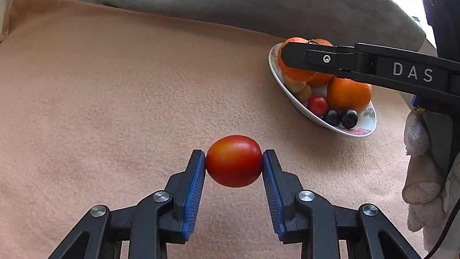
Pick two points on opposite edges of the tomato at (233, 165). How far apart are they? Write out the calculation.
Physical span ~ 3.0 cm
Edge pixels: (233, 135), (233, 187)
Span in pixels = 187 - 135 = 52 px
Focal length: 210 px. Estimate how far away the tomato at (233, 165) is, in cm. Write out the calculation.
Distance from the camera = focal length * physical span / span in pixels = 210 * 3.0 / 52 = 12.1 cm
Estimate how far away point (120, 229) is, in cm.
6.3
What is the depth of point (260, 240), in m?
0.131
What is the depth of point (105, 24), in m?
0.243
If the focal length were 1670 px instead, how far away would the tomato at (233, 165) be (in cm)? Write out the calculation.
Distance from the camera = focal length * physical span / span in pixels = 1670 * 3.0 / 52 = 96.3 cm
